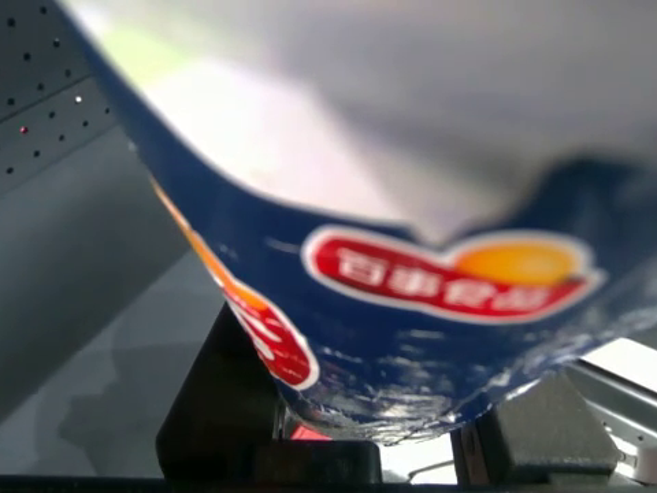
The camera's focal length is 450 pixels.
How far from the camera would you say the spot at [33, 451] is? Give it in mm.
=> 241 mm.
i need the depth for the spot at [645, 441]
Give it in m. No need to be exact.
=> 0.42 m.
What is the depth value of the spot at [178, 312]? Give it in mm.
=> 309 mm.
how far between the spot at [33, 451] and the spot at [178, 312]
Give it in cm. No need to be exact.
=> 11 cm.
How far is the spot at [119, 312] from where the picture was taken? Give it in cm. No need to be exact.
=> 30 cm.
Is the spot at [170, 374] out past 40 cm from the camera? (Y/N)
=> N.
